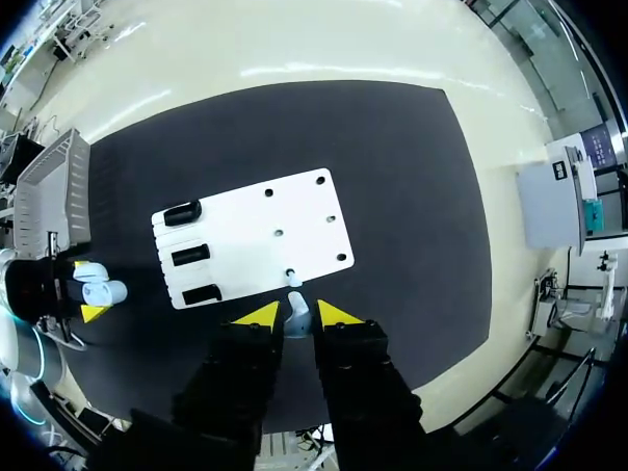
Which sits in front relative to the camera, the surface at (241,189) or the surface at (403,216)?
The surface at (241,189)

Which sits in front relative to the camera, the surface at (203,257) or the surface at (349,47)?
The surface at (203,257)

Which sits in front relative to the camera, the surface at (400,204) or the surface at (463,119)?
The surface at (400,204)

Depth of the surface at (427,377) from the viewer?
Approximately 36.6 centimetres

